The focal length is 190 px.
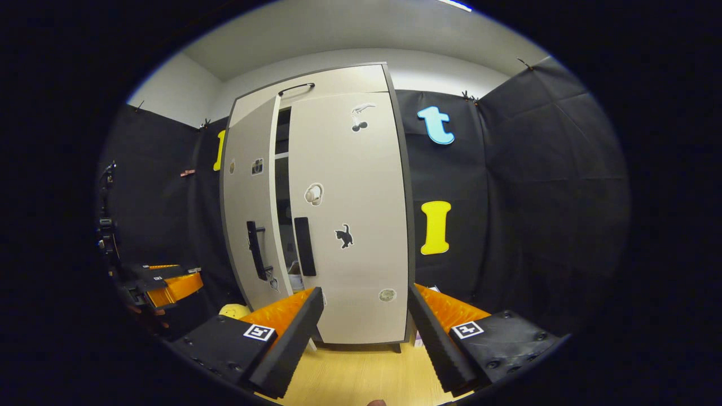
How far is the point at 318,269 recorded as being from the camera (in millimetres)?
415

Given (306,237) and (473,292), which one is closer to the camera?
(306,237)

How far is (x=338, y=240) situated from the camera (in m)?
0.41

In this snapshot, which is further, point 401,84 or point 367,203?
point 401,84

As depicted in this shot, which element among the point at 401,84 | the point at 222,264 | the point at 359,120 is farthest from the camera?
the point at 401,84

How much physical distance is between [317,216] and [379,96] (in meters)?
0.38

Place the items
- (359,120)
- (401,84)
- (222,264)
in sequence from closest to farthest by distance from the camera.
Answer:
(359,120) → (222,264) → (401,84)

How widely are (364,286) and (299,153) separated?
0.40 meters

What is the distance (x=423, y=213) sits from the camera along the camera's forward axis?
91.0 cm

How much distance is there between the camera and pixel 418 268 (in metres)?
0.92

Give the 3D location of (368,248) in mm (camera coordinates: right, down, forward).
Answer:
(14, 106, 404)

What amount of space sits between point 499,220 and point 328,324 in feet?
3.27

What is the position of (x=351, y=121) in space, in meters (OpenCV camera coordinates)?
(-0.025, -0.236, 0.393)

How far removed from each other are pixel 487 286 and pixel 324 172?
45.86 inches

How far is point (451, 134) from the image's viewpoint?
878mm

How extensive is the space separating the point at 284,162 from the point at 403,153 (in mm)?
312

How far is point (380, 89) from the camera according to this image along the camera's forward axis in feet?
1.28

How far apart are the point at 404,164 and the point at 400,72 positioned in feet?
3.62

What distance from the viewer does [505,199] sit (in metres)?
0.76

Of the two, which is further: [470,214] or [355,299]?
[470,214]

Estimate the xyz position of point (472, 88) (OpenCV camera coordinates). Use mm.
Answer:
(825, -1006, 865)

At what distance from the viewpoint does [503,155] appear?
72.5 cm

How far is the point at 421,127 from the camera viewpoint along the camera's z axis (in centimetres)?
89.1
